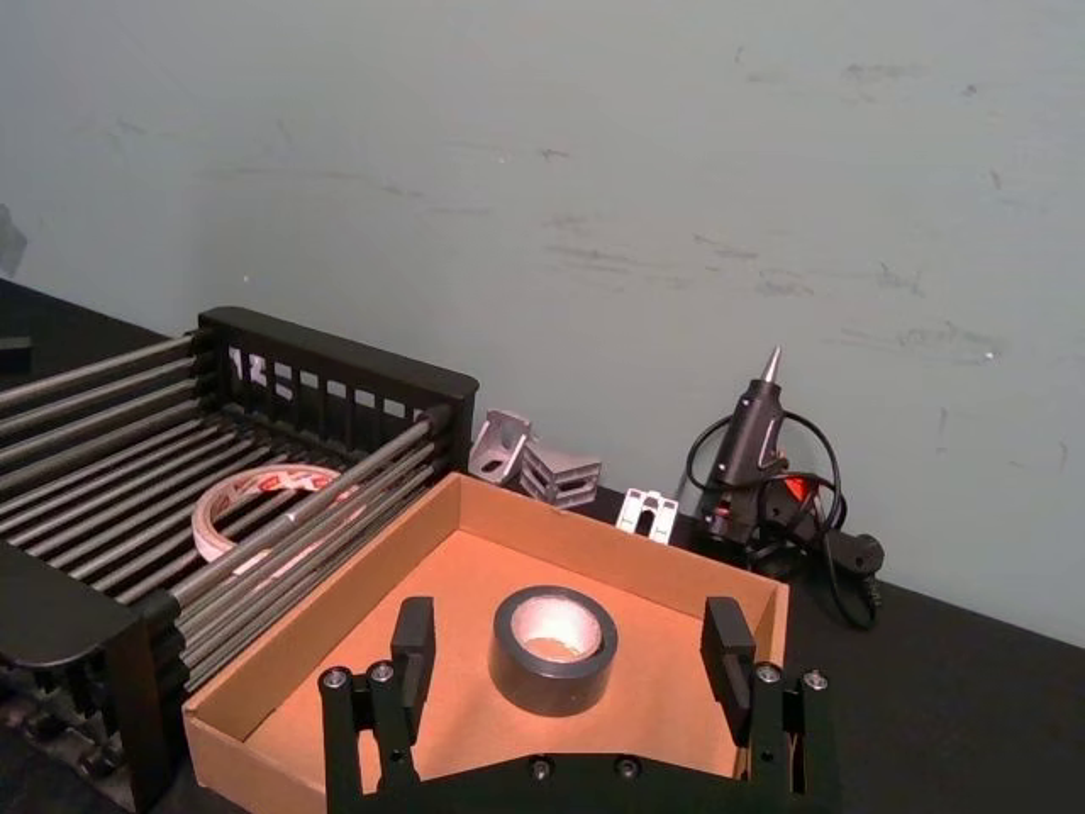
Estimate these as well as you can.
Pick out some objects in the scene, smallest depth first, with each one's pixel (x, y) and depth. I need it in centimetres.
black metal rack: [94, 677]; 21.5 cm
brown cardboard box: [255, 735]; 27.6 cm
gray duct tape roll: [553, 650]; 33.4 cm
white tape roll: [219, 499]; 37.9 cm
white metal bracket: [663, 511]; 42.5 cm

